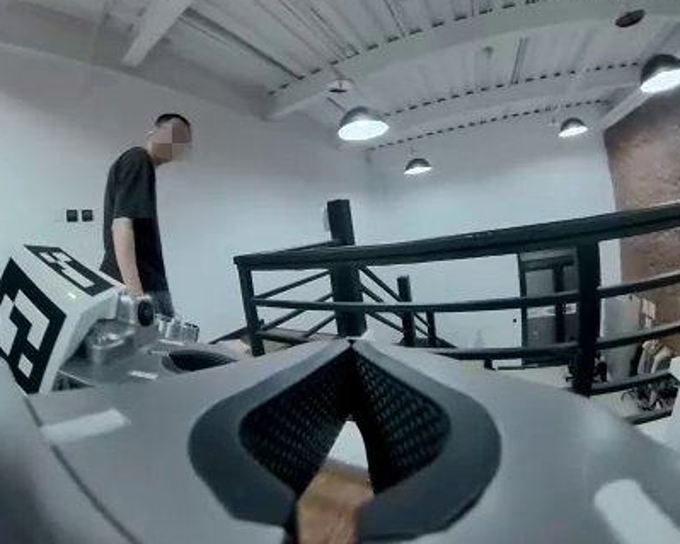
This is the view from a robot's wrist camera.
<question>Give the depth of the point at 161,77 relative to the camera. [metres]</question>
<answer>1.745 m</answer>
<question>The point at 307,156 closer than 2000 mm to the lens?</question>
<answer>No</answer>
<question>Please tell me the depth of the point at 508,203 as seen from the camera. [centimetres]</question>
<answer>483.5 cm</answer>
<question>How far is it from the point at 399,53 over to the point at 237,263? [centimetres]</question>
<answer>257.1 cm</answer>
